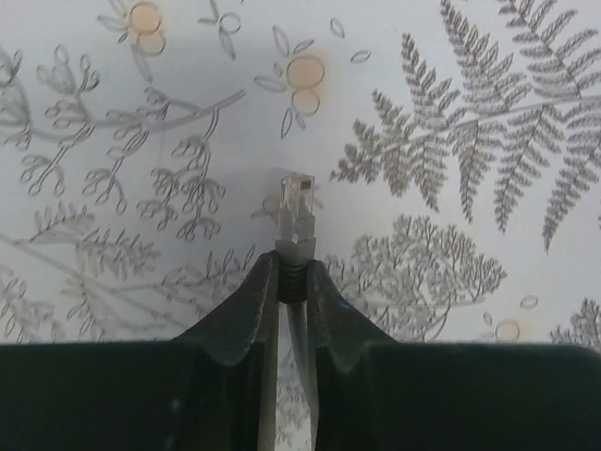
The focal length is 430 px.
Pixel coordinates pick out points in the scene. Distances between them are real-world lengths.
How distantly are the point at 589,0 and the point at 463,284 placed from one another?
0.104 metres

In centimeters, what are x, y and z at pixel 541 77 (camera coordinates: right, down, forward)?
(8.2, -5.0, 14.4)

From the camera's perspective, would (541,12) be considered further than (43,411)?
Yes

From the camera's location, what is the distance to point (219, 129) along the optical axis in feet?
0.492

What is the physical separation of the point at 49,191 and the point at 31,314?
0.165ft

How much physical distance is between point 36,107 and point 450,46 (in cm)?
14.7

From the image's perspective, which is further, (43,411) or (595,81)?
(595,81)

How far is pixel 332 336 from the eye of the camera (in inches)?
3.19

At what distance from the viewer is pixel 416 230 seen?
15.5 centimetres

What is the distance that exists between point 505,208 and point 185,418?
143mm

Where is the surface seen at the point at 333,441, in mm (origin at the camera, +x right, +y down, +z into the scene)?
(5, 32, 64)

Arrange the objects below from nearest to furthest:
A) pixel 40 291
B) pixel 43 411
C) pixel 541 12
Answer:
pixel 43 411 < pixel 541 12 < pixel 40 291

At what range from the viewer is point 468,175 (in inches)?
5.94

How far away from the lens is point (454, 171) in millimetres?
151

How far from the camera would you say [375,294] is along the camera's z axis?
0.160 metres

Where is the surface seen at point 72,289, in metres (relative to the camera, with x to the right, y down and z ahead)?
(-0.088, 0.025, 0.163)

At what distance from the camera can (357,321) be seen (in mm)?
90

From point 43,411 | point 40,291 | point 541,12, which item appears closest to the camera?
point 43,411

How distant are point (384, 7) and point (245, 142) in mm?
65

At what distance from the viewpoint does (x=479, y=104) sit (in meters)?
0.146

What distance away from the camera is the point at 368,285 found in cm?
16.0

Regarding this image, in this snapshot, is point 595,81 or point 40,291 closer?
point 595,81

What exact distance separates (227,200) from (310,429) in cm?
9.7
